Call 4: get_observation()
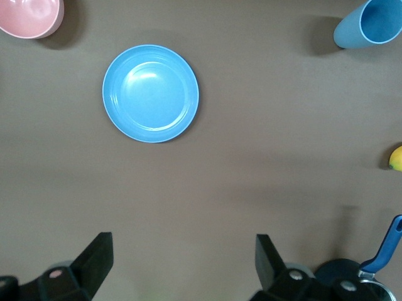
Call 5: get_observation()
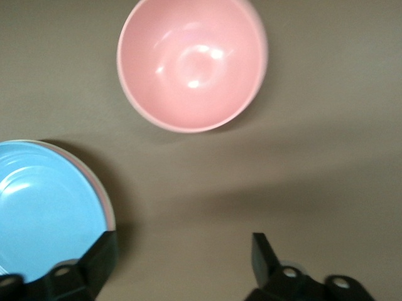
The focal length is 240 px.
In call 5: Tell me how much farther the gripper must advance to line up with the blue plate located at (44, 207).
About 13.0 centimeters
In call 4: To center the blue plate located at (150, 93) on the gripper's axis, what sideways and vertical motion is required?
Left 9.5 centimeters, up 14.1 centimeters
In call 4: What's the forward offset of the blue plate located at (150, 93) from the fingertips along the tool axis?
About 37.3 centimeters
